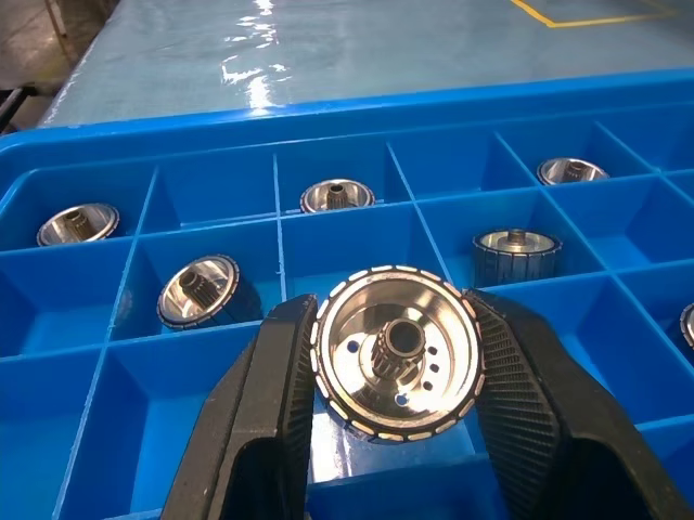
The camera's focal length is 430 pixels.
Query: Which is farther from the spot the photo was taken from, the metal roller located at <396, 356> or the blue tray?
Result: blue tray
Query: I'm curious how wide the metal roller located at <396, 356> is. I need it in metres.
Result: 0.033
